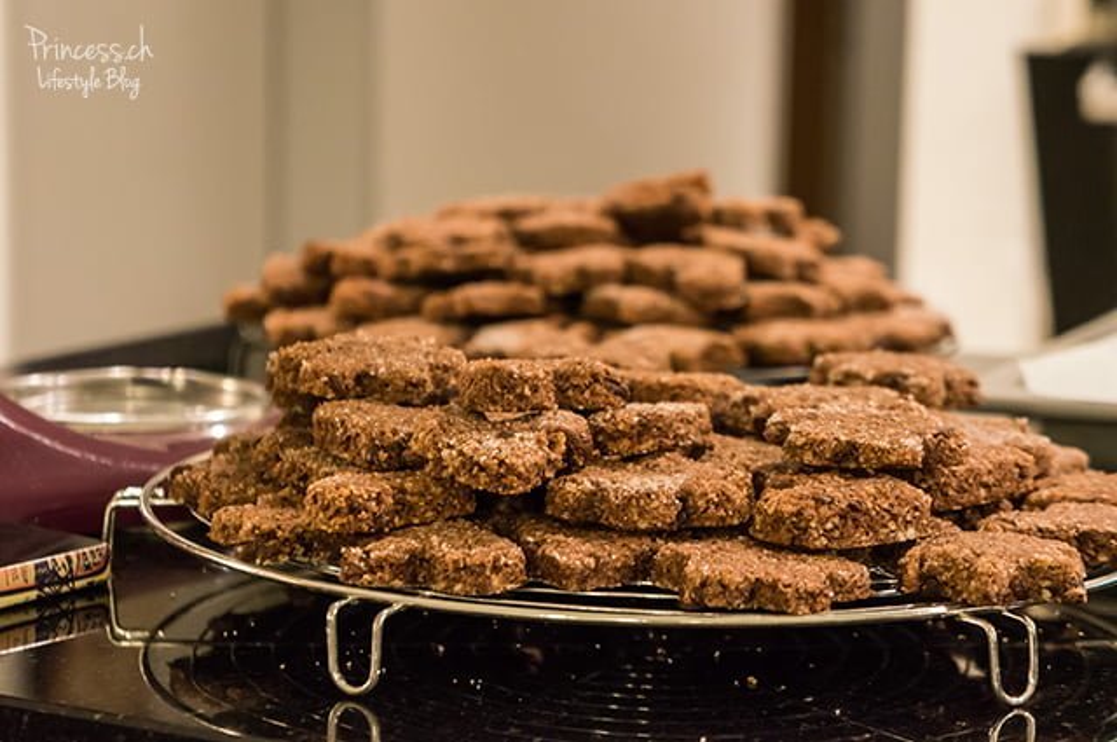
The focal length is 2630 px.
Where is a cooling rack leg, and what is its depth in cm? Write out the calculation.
Position in the image: (372, 648)
Edge pixels: (351, 693), (356, 601)
Size in pixels = sqrt((356 - 351)**2 + (693 - 601)**2) = 92 px
True size ~ 2.4 cm
Distance = focal length * true size / size in pixels = 2630 * 2.4 / 92 = 68.6 cm
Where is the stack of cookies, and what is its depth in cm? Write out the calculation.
Position in the image: (650, 479)
Edge pixels: (175, 472), (1110, 507)
Size in pixels = sqrt((1110 - 175)**2 + (507 - 472)**2) = 936 px
True size ~ 26.0 cm
Distance = focal length * true size / size in pixels = 2630 * 26.0 / 936 = 73.1 cm
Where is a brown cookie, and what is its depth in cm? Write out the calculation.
Position in the image: (756, 577)
Edge pixels: (653, 568), (870, 587)
Size in pixels = sqrt((870 - 653)**2 + (587 - 568)**2) = 218 px
True size ~ 5.7 cm
Distance = focal length * true size / size in pixels = 2630 * 5.7 / 218 = 68.8 cm
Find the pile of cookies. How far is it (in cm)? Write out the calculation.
Position in the image: (597, 281)
Edge pixels: (236, 287), (948, 323)
Size in pixels = sqrt((948 - 236)**2 + (323 - 287)**2) = 713 px
True size ~ 32.9 cm
Distance = focal length * true size / size in pixels = 2630 * 32.9 / 713 = 121.4 cm
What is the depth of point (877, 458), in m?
0.723
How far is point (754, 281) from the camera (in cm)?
124.0
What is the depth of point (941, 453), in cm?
74.5
